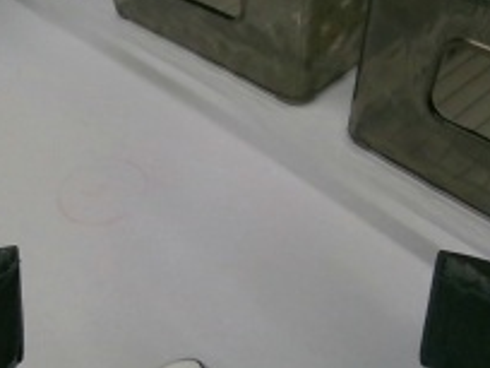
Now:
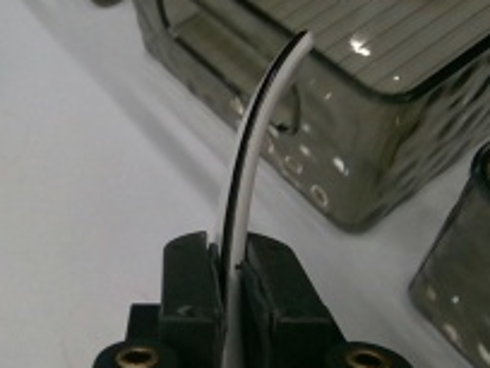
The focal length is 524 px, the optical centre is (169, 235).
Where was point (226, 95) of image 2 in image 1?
[188, 13]
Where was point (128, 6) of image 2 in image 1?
out of view
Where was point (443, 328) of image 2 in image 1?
[380, 148]
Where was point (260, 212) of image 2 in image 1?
[222, 101]
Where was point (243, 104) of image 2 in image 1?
[202, 14]
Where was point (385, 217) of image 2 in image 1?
[324, 93]
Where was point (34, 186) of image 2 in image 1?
[27, 104]
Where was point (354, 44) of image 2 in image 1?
out of view
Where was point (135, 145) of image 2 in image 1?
[113, 71]
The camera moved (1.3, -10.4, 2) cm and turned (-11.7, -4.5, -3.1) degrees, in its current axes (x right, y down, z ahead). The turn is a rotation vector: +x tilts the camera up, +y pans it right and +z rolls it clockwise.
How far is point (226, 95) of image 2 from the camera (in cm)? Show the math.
In image 1: (188, 13)
Lens distortion: small
Corrected for the turn = (188, 13) rotated by (11.7, 4.5, 3.1) degrees = (251, -127)
Parallax in y = -127 - 95 = -222 px
Pixels from centre = -127 - 235 = -362 px
Depth = (focal length × move down - pixels from centre × move ahead) / parallax = (524 × (-10.4) - (-362) × 2) / (-222) = (-5449.6 - (-724)) / (-222) = -4725.6 / (-222) = 21.3 cm
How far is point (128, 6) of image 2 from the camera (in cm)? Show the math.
In image 1: out of view, so can't triangulate
Depth ≈ 28.7 cm
